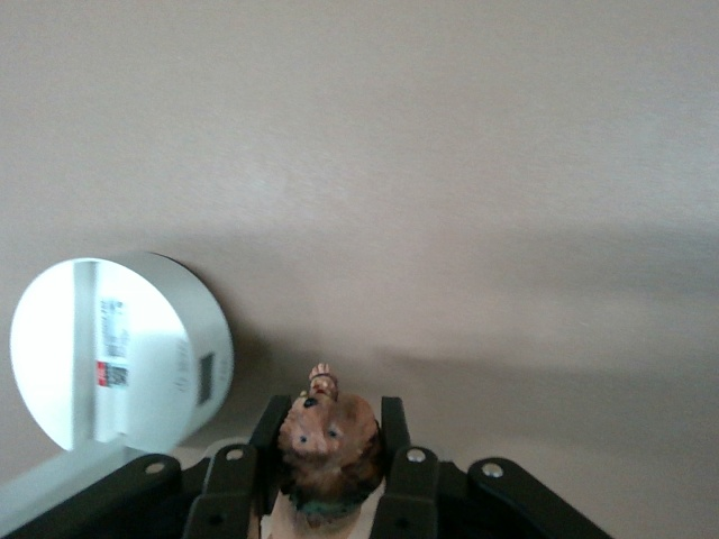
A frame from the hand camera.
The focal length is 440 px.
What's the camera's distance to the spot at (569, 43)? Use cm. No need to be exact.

I'd estimate 19 cm.

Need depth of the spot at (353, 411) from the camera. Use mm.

127 mm from the camera.

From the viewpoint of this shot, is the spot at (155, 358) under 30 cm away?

Yep.

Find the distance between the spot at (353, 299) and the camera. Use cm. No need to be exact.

Approximately 23 cm.

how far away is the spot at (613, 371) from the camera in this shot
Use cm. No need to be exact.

Close to 21 cm.

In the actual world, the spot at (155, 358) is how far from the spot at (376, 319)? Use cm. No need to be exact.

That's roughly 12 cm.

